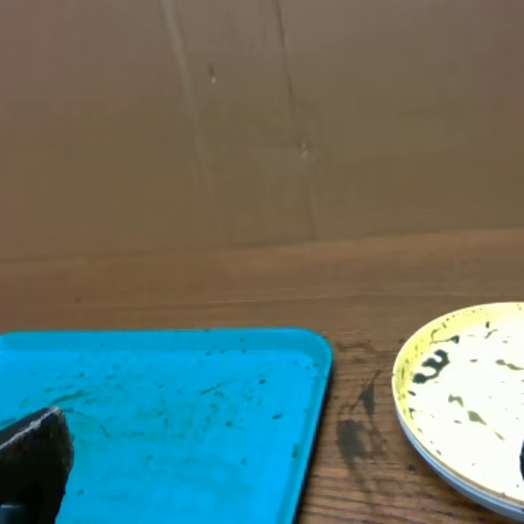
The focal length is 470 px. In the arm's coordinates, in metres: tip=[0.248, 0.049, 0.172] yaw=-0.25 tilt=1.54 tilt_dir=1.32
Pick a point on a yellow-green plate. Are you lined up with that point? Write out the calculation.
Yellow-green plate: at (504, 358)
Where the gripper would land if lowered straight down: below the image
Gap right in the image ≈ 0.129 m
Gap up in the image ≈ 0.217 m
Image right, in the arm's axes = (cos(yaw), sin(yaw)) = (cos(-0.25), sin(-0.25)) = (0.969, -0.247)
Image up, in the arm's axes = (-sin(yaw), cos(yaw)) = (0.247, 0.969)
Move = gap right · image right + gap up · image up = 0.129 · (0.969, -0.247) + 0.217 · (0.247, 0.969) = (0.179, 0.178) m
New position = tip + move = (0.248, 0.049) + (0.179, 0.178) = (0.427, 0.227) m
Length of the move = √(0.179² + 0.178²) = 0.252 m
Lined up (within 0.02 m)? 0.252 ≥ 0.02, so no
